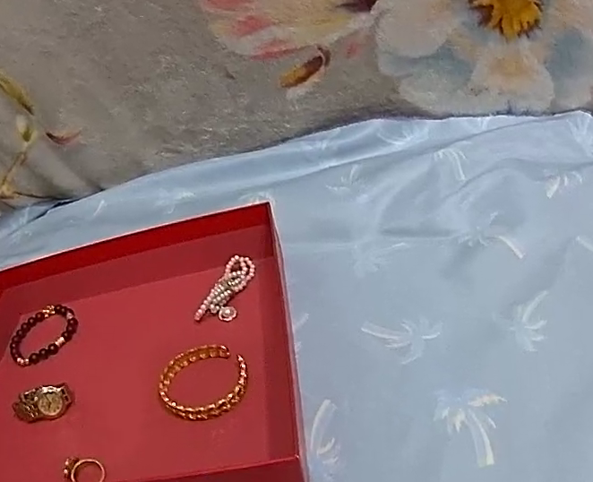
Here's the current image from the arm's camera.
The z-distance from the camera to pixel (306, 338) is 35.9 cm.
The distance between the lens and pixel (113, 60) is 49.5 cm.
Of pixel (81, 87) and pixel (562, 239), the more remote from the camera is pixel (81, 87).
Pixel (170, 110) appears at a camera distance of 53.6 cm.
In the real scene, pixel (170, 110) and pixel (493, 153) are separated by 30.4 cm, point to point.
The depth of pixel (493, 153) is 46.0 cm.
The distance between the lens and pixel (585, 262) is 35.9 cm.
